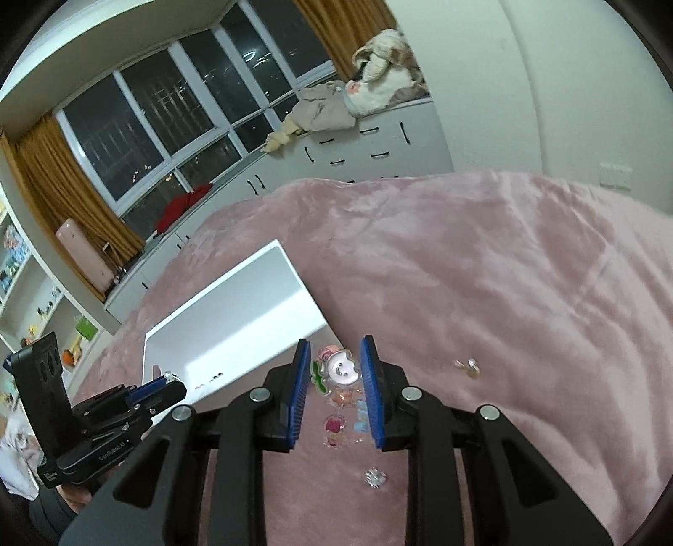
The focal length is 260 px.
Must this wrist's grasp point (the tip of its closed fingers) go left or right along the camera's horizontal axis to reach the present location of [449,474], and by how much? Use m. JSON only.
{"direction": "right", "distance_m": 0.026}

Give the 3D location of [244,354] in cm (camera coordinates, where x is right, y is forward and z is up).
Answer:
(-14.7, 37.9, -12.0)

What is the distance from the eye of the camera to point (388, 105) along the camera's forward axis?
1124mm

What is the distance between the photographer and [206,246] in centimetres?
83.5

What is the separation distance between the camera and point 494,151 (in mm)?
741

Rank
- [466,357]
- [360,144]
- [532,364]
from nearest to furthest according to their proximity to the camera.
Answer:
[532,364] < [466,357] < [360,144]

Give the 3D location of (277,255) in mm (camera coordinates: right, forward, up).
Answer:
(-87, 375, 34)

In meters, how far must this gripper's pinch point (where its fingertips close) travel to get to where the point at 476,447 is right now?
0.09

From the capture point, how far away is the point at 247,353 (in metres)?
0.38

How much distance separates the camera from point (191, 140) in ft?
6.19

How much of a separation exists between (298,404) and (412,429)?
0.04 m

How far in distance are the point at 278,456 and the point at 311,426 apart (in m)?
0.06

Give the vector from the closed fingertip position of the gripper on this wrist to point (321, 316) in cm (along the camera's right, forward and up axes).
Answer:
(-1.6, 12.1, -0.1)

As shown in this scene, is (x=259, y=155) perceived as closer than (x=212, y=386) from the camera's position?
No

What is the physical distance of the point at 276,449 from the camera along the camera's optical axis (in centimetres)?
6.5

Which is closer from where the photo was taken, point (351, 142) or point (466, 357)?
point (466, 357)

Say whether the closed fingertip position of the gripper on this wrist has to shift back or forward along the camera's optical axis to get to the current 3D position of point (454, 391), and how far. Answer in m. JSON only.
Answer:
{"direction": "forward", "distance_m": 0.085}

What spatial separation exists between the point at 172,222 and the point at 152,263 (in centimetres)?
39.8

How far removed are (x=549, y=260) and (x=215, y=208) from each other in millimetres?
1832

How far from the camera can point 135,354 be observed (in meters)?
0.59

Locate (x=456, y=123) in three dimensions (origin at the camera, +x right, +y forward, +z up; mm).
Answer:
(442, 749, 573)

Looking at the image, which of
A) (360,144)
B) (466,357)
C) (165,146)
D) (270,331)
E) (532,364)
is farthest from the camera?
(165,146)

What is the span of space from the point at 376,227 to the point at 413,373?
0.910ft

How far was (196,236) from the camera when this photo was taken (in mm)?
1024

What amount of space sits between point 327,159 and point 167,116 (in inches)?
63.69

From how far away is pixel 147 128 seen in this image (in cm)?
150.8

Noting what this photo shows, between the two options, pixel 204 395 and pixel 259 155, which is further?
pixel 259 155
